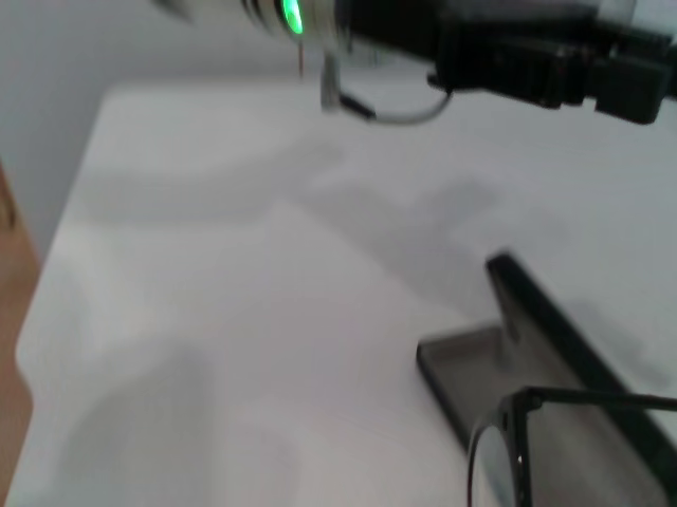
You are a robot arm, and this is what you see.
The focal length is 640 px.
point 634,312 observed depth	47 centimetres
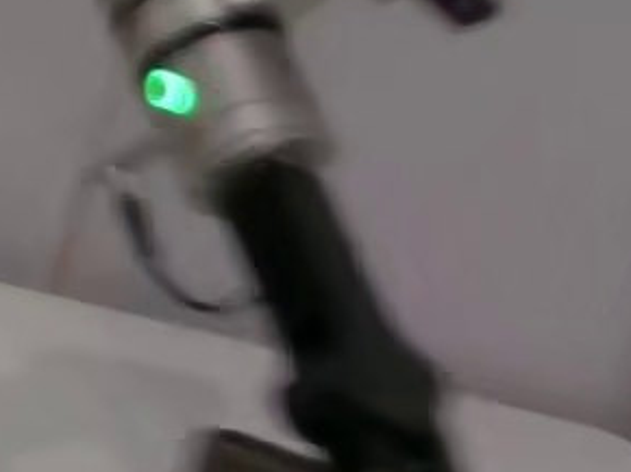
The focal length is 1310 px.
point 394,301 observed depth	79 centimetres
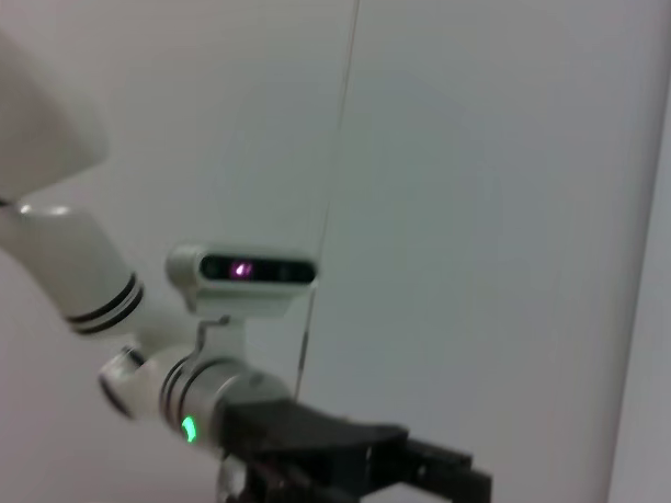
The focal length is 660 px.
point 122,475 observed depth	71 centimetres
